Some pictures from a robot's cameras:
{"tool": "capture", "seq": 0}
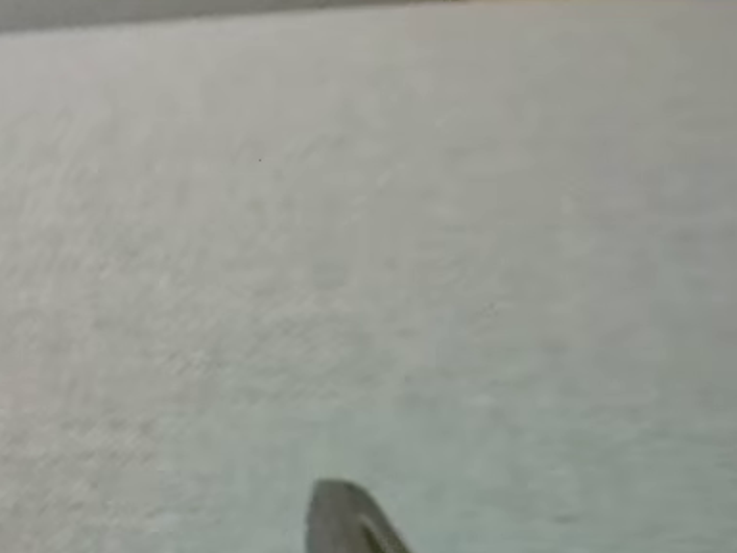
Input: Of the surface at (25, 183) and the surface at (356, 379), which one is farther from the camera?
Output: The surface at (25, 183).
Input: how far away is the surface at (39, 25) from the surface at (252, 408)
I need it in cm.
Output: Approx. 33.0 centimeters.
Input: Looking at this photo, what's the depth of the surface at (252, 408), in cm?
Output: Approx. 16.7 centimeters.
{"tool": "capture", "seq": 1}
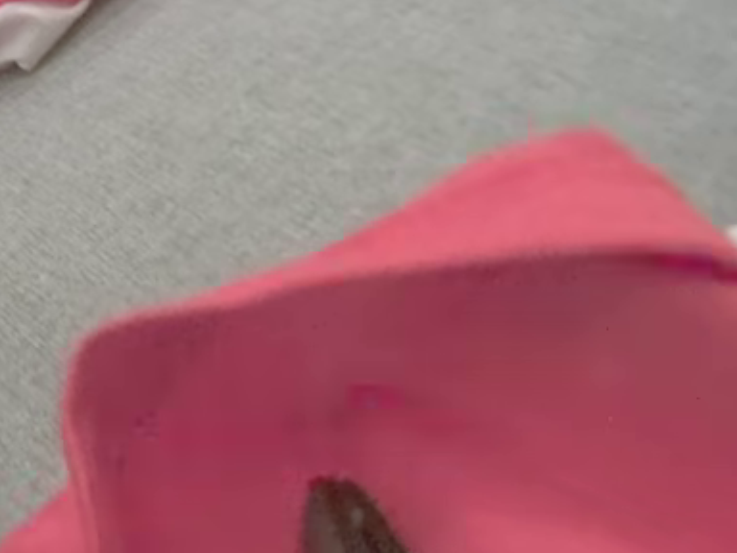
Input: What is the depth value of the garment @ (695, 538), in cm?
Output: Approx. 9.4 centimeters.
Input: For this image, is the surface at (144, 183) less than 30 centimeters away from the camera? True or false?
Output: True.
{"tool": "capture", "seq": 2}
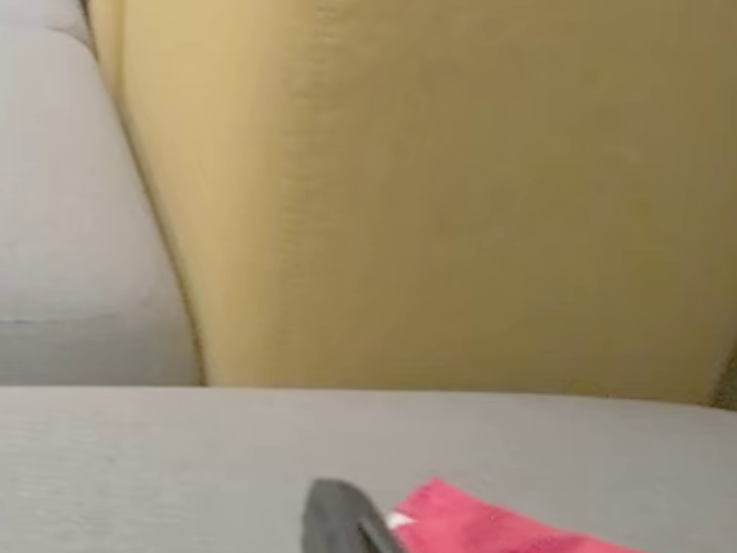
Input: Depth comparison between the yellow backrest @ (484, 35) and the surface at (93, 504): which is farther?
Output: The yellow backrest @ (484, 35).
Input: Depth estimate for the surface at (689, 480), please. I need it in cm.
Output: Approx. 42.7 centimeters.
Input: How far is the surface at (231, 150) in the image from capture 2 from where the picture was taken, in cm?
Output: Approx. 60.0 centimeters.
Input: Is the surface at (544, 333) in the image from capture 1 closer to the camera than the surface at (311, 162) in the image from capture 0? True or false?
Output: True.
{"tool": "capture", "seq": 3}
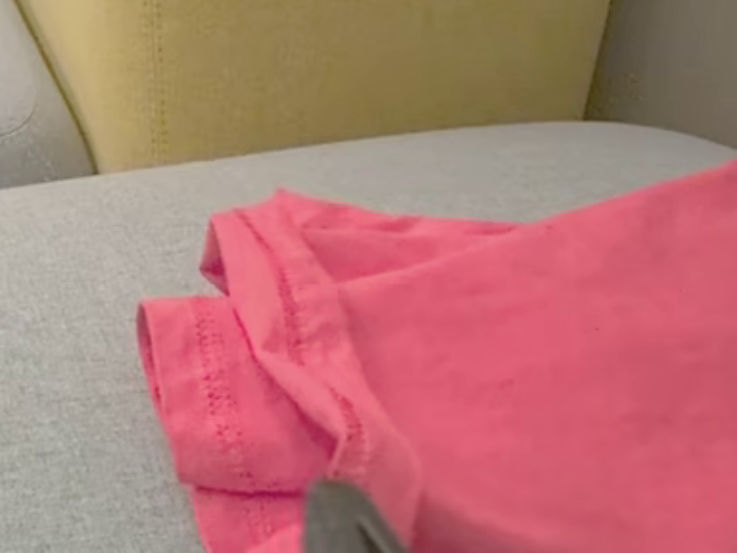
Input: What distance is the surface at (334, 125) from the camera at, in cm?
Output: Approx. 61.1 centimeters.
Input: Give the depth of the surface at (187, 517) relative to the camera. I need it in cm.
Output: Approx. 23.7 centimeters.
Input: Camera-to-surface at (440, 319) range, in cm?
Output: Approx. 25.5 centimeters.
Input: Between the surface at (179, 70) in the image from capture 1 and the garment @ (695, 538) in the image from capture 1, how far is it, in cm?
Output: Approx. 18.5 centimeters.
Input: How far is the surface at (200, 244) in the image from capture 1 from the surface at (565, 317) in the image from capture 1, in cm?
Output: Approx. 11.2 centimeters.
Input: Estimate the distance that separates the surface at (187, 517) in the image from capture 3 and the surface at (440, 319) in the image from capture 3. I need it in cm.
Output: Approx. 8.2 centimeters.
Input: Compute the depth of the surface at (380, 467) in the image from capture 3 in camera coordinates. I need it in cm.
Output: Approx. 18.3 centimeters.
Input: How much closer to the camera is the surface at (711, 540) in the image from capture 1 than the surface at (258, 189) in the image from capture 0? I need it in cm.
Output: 12.4 centimeters.
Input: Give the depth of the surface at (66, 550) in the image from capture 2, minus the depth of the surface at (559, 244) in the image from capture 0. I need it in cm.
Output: 7.7 centimeters.
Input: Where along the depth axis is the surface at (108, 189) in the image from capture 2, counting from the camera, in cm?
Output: Approx. 78.5 centimeters.
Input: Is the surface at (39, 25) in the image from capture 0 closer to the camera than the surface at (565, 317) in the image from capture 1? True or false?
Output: False.
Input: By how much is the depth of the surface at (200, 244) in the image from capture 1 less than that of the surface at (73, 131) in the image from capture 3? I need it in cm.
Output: 48.5 centimeters.
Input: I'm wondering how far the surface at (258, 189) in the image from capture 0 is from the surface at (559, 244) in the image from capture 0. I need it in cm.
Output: Approx. 6.3 centimeters.
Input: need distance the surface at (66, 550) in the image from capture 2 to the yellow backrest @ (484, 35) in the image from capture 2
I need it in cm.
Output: Approx. 34.2 centimeters.
